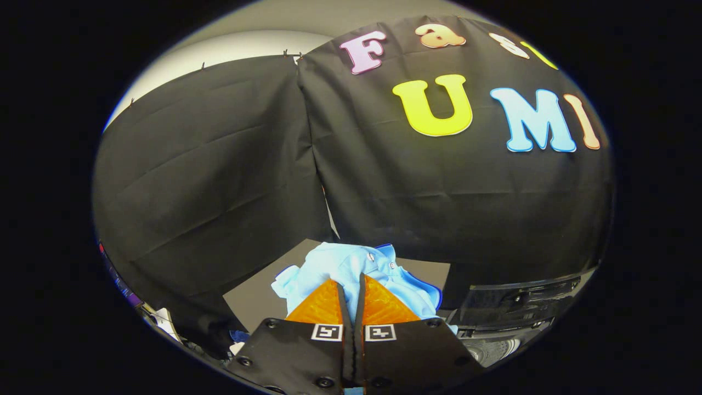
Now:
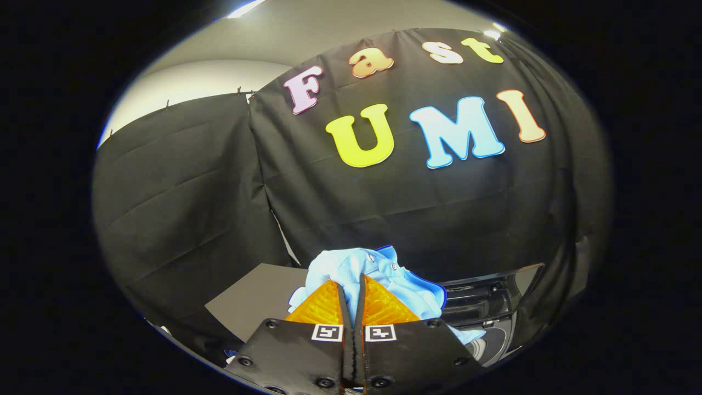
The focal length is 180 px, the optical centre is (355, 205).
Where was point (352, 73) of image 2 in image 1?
[421, 42]
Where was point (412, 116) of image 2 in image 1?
[493, 93]
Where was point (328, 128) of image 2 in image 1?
[395, 90]
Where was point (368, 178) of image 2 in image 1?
[438, 149]
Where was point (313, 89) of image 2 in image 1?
[377, 51]
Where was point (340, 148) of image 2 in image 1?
[409, 113]
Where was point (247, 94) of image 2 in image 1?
[294, 56]
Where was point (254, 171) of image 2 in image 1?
[301, 130]
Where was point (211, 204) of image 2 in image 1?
[246, 164]
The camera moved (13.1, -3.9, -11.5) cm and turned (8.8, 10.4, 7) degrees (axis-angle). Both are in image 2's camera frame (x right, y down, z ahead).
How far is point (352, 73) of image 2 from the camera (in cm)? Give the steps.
Match in image 1: (421, 42)
Lens distortion: too large to triangulate
Estimated depth ≈ 69.2 cm
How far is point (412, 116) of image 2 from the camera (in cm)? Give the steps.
Match in image 1: (493, 93)
Lens distortion: too large to triangulate
Estimated depth ≈ 66.7 cm
